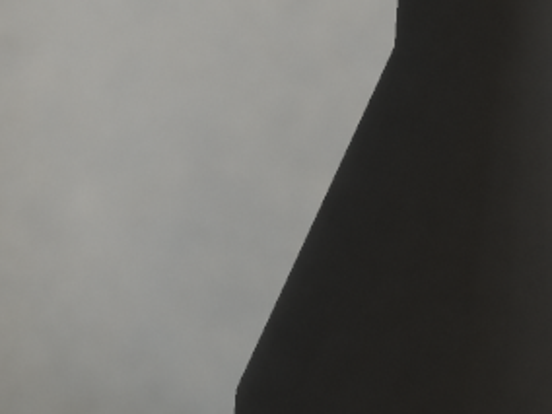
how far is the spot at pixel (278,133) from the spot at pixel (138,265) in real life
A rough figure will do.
Around 34 millimetres.
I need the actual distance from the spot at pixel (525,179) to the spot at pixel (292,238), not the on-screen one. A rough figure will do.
Around 87 millimetres.
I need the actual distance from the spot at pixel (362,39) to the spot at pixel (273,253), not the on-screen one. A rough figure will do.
Around 41 millimetres.
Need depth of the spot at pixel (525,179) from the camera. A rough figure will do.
Around 205 millimetres.
